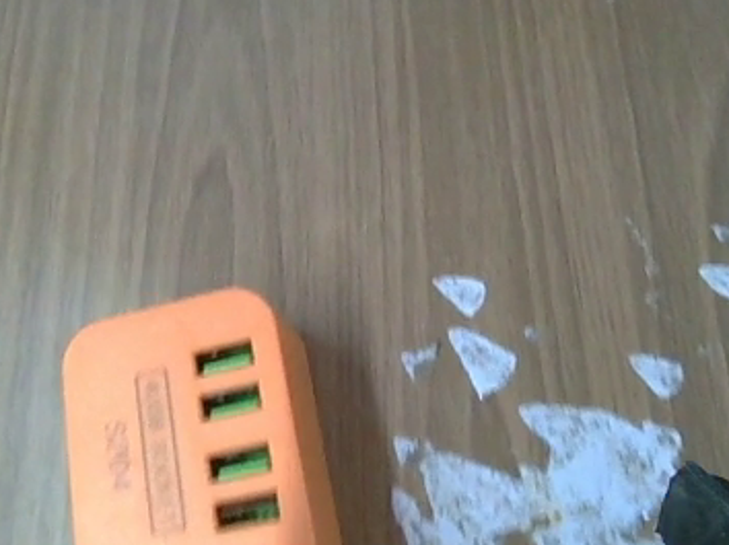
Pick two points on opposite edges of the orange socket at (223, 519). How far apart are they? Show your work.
Actual span ≈ 5.2 cm
Edge pixels: (75, 530), (334, 512)
Span in the image = sqrt((334 - 75)^2 + (530 - 512)^2) = 260 px
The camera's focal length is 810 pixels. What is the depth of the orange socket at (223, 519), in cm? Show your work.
Distance = focal length * actual span / span in the image = 810 * 5.2 / 260 = 16.2 cm
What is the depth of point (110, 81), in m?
0.239
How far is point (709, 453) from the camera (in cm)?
17.1
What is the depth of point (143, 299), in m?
0.211
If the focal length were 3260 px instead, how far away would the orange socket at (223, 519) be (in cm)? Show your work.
Distance = focal length * actual span / span in the image = 3260 * 5.2 / 260 = 65.2 cm
